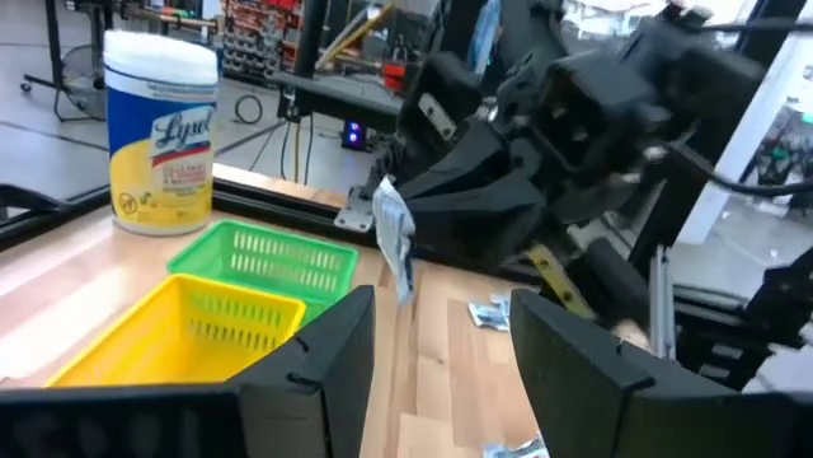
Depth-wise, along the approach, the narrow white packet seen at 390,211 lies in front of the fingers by 0.078 m.
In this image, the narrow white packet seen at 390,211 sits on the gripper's left.
